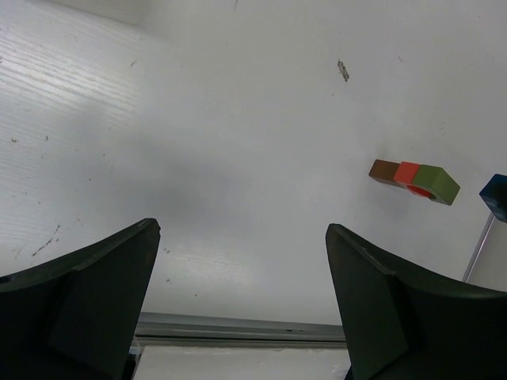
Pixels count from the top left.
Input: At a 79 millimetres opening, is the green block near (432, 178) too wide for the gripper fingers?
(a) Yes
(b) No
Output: (b)
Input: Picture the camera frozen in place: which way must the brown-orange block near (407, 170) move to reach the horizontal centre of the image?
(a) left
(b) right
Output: (a)
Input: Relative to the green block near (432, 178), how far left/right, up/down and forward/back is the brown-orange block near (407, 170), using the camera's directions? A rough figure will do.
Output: Left: 16 millimetres, up: 13 millimetres and forward: 33 millimetres.
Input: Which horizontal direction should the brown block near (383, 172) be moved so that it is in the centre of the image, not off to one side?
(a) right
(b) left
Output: (b)
